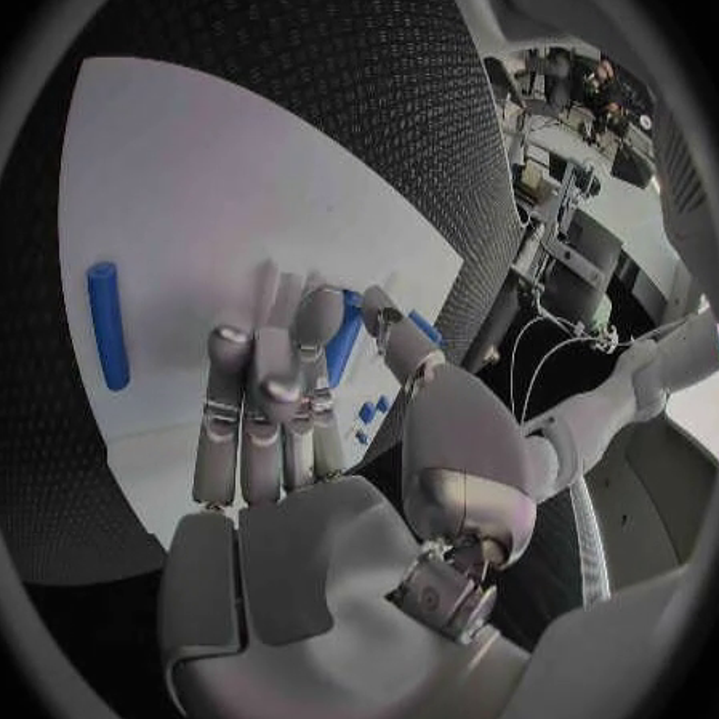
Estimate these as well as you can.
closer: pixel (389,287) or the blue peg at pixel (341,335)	The blue peg at pixel (341,335).
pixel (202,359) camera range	11.0 cm.
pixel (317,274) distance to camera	13.7 cm.
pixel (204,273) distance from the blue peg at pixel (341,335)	8.8 cm.
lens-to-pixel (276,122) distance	7.2 cm.
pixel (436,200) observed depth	18.1 cm.
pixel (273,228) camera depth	10.1 cm.
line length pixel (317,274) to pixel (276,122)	7.9 cm.
